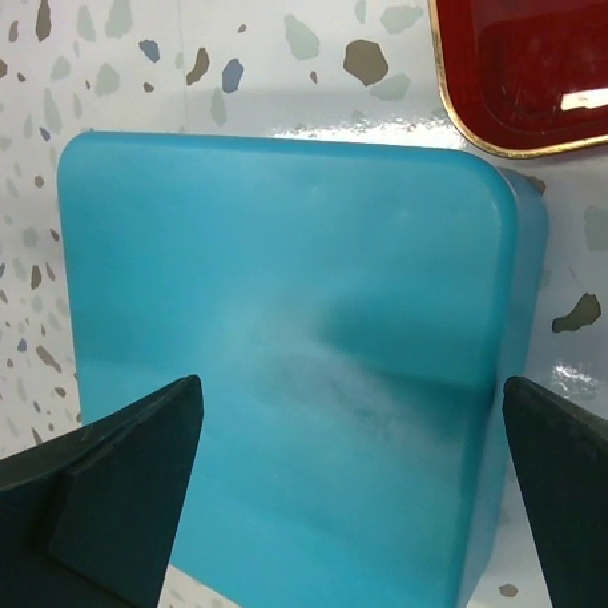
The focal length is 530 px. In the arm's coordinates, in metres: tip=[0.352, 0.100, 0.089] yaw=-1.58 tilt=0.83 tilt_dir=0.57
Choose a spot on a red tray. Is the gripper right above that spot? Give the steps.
Red tray: pixel (546, 76)
Where the gripper would land: (373, 378)
Gap right in the picture ~ 0.033 m
Gap up in the picture ~ 0.095 m
Picture right, in the arm's axes = (cos(yaw), sin(yaw)) = (cos(-1.58), sin(-1.58)) = (-0.009, -1.000)
Picture up, in the arm's axes = (-sin(yaw), cos(yaw)) = (1.000, -0.009)
Move = gap right * picture right + gap up * picture up = 0.033 * (-0.009, -1.000) + 0.095 * (1.000, -0.009) = (0.095, -0.034) m
New position = tip + move = (0.352, 0.100) + (0.095, -0.034) = (0.447, 0.066) m
Length of the move = sqrt(0.095**2 + (-0.034)**2) = 0.101 m
Lined up (within 0.02 m)? 0.101 >= 0.02, so no
